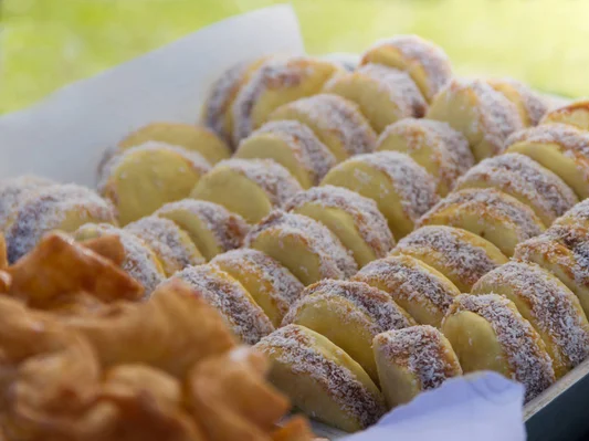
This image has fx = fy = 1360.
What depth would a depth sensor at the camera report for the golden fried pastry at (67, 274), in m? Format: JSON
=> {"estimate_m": 0.55}
